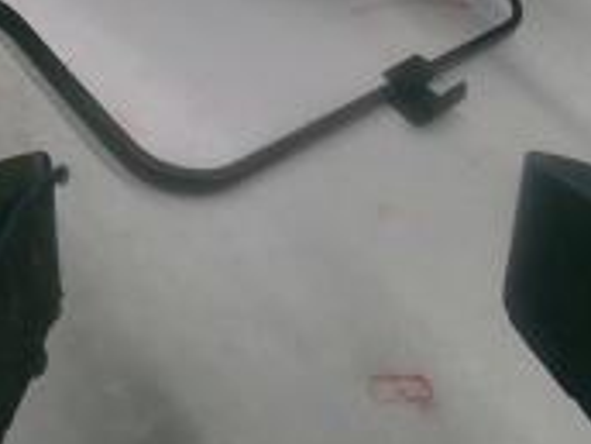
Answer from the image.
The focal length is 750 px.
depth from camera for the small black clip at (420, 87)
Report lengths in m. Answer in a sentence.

The z-distance from the camera to the small black clip at (420, 87) is 0.210 m.

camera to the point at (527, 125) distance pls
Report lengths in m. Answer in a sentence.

Relative to the camera, the point at (527, 125) sits at a depth of 0.225 m.

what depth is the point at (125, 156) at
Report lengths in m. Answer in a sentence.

The picture puts the point at (125, 156) at a depth of 0.165 m.

